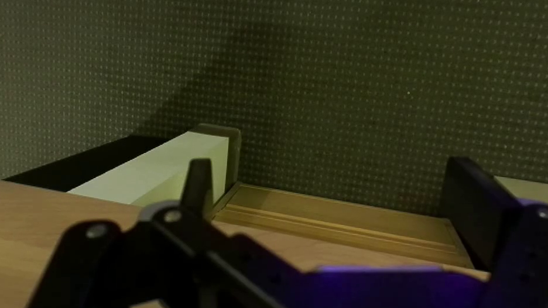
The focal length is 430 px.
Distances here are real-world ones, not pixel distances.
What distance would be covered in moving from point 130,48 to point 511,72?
3.861 feet

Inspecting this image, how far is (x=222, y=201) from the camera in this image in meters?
1.30

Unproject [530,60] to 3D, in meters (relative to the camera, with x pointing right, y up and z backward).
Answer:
(0.713, 0.263, -1.229)

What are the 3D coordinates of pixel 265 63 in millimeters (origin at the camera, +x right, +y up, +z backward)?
(-28, 288, -1354)

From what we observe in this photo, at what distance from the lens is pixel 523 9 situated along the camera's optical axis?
119.8 centimetres

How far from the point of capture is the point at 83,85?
1.49 m

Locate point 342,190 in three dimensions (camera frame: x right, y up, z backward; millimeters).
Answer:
(219, -118, -1412)

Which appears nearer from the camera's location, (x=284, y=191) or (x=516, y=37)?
(x=516, y=37)

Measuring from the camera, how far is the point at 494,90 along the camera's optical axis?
1264 millimetres

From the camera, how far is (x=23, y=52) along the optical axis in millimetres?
1491

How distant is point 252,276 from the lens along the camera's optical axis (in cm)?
8.7

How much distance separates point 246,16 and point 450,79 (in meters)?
0.64

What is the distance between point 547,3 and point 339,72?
0.57 m

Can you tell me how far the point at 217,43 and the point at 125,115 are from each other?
17.00 inches

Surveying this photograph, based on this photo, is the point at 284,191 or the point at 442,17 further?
the point at 284,191

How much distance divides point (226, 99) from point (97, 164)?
18.83 inches

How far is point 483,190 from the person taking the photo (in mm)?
140

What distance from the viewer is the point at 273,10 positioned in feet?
4.28

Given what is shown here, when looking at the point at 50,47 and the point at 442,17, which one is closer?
the point at 442,17

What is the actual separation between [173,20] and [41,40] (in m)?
0.51

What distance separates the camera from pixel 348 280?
0.10 metres
